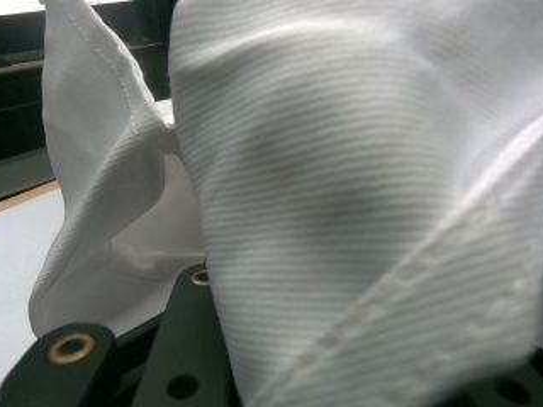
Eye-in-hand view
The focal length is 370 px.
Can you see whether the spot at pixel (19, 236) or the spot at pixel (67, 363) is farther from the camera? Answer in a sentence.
Ranking the spot at pixel (19, 236) and the spot at pixel (67, 363) by depth, the farther comes out as the spot at pixel (19, 236).
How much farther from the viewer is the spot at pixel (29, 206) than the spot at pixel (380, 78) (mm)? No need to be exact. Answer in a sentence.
The depth offset of the spot at pixel (29, 206) relative to the spot at pixel (380, 78) is 376 mm.
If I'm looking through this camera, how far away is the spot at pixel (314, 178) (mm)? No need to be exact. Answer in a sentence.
The distance between the lens and the spot at pixel (314, 178) is 61 mm.
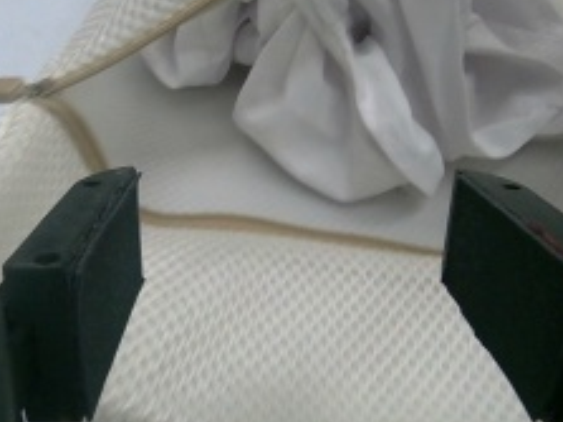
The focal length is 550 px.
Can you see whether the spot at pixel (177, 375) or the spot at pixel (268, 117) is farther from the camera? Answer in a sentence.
Ranking the spot at pixel (177, 375) and the spot at pixel (268, 117) by depth, the farther comes out as the spot at pixel (268, 117).
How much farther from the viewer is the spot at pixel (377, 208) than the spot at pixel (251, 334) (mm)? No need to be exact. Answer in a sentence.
The depth offset of the spot at pixel (377, 208) relative to the spot at pixel (251, 334) is 53 mm.
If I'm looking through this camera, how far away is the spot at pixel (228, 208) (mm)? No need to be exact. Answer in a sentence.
The distance between the lens and the spot at pixel (228, 208) is 205 mm.
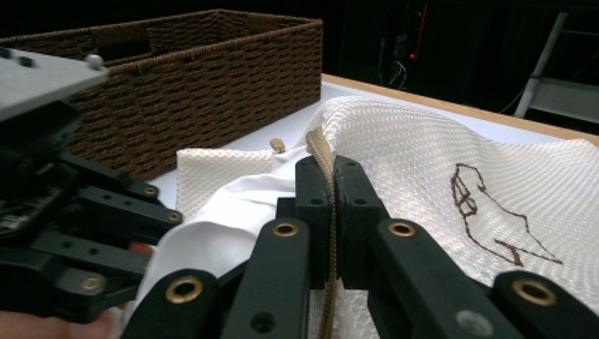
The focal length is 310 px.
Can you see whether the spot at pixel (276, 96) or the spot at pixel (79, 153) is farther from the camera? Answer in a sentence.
Ranking the spot at pixel (276, 96) and the spot at pixel (79, 153) by depth, the farther comes out as the spot at pixel (276, 96).
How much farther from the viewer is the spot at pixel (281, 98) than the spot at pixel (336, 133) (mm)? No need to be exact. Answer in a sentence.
The depth offset of the spot at pixel (281, 98) relative to the spot at pixel (336, 133) is 270 mm.
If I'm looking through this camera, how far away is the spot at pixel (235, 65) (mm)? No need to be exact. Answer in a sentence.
The distance between the lens and the spot at pixel (235, 65) is 350 mm.
